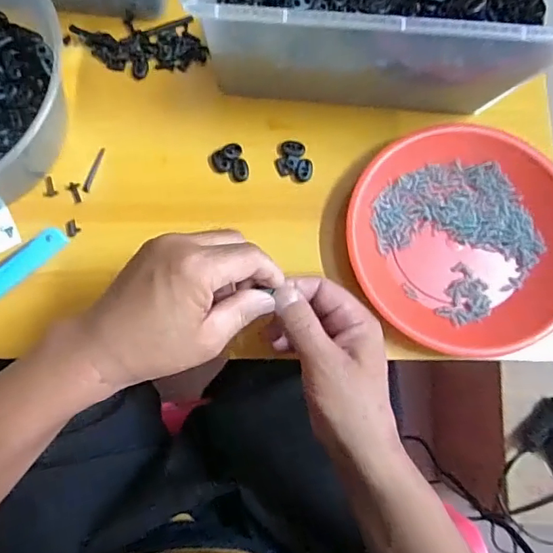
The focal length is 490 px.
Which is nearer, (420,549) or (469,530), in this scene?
(420,549)

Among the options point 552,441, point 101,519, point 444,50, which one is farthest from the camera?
point 552,441

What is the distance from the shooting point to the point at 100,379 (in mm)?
280

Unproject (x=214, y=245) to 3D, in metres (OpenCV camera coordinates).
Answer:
(-0.039, -0.019, 0.301)

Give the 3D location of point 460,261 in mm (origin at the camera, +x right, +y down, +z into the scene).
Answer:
(155, -14, 451)

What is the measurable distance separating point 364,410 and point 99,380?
0.542ft

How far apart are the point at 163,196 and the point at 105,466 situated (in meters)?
0.26

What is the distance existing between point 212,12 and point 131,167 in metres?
0.17

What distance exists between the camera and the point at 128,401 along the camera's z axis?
19.08 inches

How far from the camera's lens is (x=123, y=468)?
18.19 inches

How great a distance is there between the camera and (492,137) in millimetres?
453

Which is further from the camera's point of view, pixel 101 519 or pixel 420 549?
pixel 101 519

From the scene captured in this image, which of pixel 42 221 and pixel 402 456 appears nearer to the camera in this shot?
pixel 402 456

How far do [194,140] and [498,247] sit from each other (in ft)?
0.94

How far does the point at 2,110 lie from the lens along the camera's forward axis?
399 millimetres

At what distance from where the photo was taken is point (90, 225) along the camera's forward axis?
0.42 metres

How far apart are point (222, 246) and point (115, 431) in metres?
0.27

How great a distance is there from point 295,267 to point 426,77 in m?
0.19

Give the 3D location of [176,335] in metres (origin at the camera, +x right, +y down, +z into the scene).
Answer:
(-0.060, 0.035, 0.285)

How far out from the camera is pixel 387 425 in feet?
1.09

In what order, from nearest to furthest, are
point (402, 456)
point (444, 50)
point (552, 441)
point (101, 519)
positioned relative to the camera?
point (402, 456), point (444, 50), point (101, 519), point (552, 441)

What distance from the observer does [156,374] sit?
292 millimetres

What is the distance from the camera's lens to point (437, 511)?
0.35 meters
